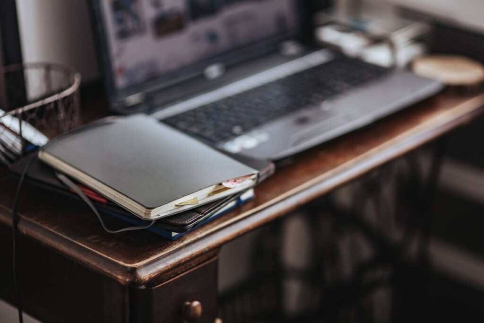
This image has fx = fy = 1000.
Seen from the camera, the blue book at pixel <188, 219> lies at a depth of 989 mm.
From the camera's viewpoint, the closer of the laptop keyboard at pixel <273, 100> and the spot at pixel <67, 268> is the spot at pixel <67, 268>.
The range from the camera to the laptop touchpad at pixel <319, 128> is 1183 mm.
